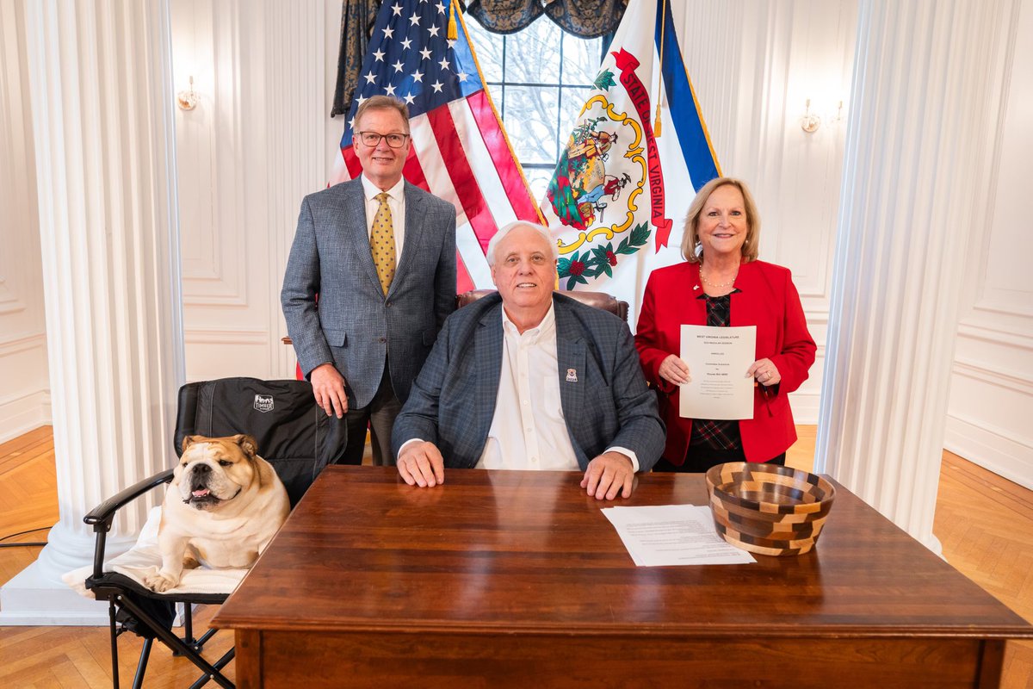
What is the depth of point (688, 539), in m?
1.399
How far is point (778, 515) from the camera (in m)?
1.354
